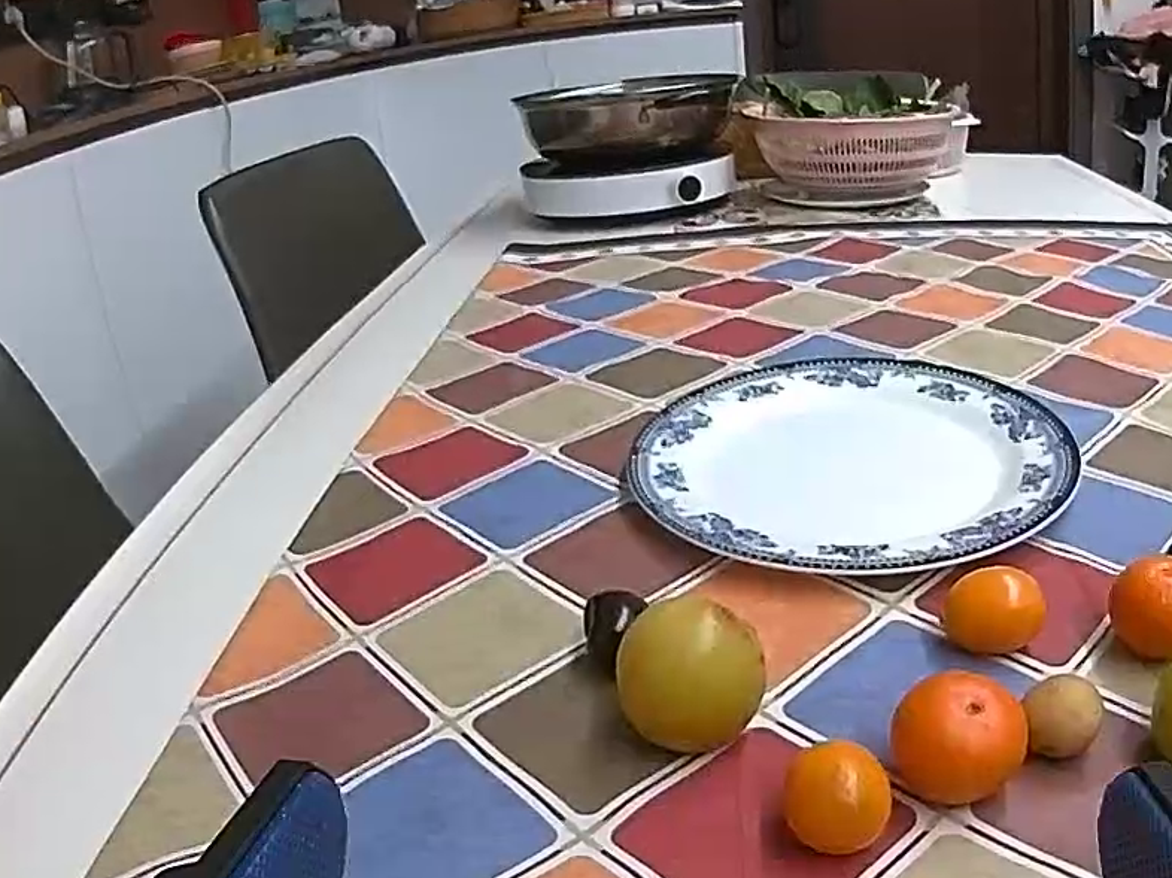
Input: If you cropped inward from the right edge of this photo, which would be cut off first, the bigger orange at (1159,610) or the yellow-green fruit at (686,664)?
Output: the bigger orange
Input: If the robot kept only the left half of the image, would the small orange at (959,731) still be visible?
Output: no
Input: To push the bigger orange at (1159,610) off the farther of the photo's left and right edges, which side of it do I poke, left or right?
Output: right
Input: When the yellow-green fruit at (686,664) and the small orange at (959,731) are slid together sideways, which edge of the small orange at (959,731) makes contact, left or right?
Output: left
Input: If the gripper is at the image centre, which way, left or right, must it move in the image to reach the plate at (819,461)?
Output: right
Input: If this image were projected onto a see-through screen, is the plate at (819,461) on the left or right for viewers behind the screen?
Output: left
